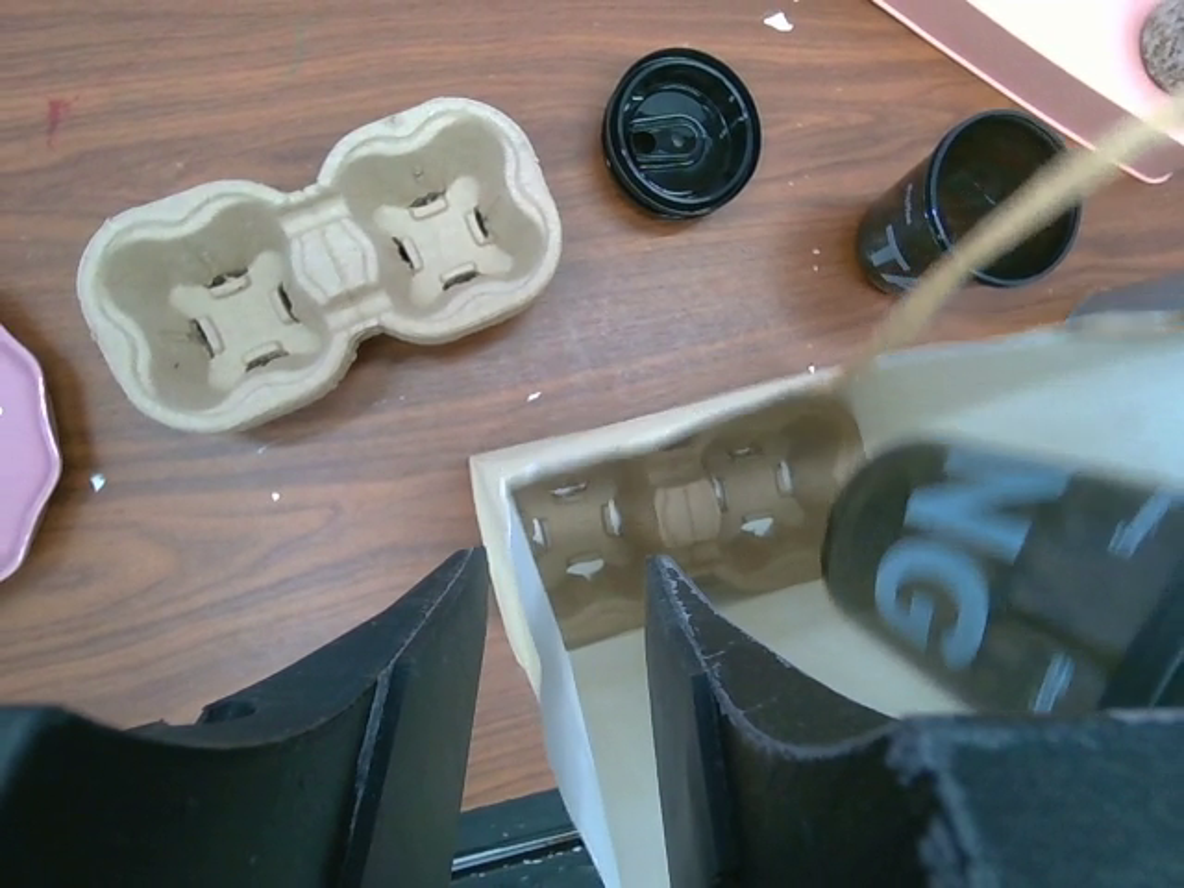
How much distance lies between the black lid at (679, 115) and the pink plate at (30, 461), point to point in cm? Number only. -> 38.4
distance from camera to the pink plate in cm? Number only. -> 35.0
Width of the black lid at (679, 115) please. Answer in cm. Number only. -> 8.9
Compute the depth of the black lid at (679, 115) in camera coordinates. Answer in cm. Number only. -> 40.9
